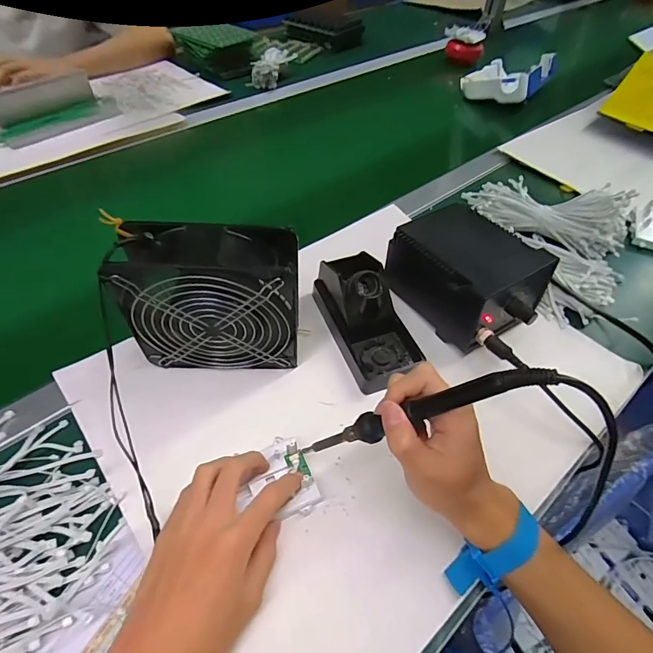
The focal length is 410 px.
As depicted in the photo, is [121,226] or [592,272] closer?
[121,226]

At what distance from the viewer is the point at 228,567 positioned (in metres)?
0.25

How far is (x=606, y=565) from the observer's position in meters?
0.64

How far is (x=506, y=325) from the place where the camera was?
1.468 ft

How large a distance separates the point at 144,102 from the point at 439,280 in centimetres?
68.2

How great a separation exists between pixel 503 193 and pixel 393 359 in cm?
30.7

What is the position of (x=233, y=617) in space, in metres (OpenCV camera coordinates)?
(-0.058, 0.182, 0.253)

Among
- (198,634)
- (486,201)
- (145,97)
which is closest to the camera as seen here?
(198,634)

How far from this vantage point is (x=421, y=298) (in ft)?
1.50

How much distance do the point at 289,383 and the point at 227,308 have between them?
0.394 ft

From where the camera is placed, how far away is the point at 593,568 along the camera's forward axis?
0.64m

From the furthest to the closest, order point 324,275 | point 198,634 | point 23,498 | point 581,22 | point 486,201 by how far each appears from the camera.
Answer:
point 581,22, point 486,201, point 324,275, point 23,498, point 198,634

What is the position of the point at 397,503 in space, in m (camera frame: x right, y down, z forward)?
(0.060, 0.150, 0.344)

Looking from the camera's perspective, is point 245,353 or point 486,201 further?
point 486,201

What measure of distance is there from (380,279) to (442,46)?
0.84 meters

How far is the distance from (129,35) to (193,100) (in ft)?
1.08

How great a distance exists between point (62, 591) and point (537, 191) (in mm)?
784

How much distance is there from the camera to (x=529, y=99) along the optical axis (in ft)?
2.75

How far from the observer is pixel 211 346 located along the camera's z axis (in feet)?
1.26

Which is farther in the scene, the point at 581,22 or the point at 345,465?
the point at 581,22

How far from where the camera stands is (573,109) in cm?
79.2

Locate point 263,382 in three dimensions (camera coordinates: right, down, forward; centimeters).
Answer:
(-6.6, 5.9, 42.7)

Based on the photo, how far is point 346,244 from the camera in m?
0.56
